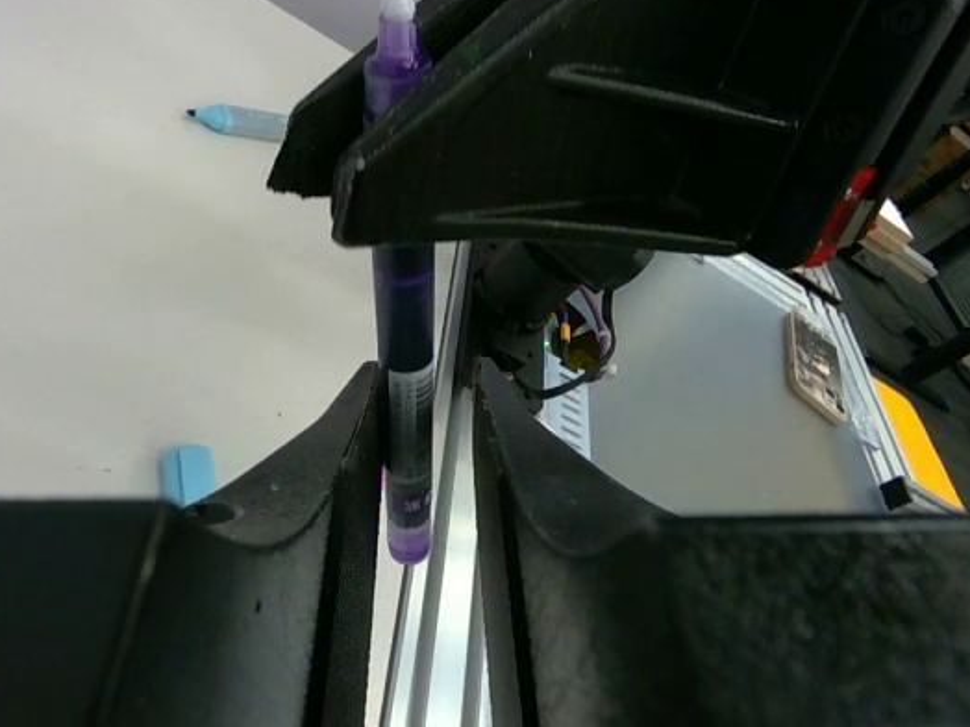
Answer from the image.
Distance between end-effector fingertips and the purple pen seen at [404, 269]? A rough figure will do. Close to 2 in.
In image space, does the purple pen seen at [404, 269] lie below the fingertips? No.
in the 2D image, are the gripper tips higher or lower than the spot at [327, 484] In the 2D image, the gripper tips appear higher than the spot at [327, 484].
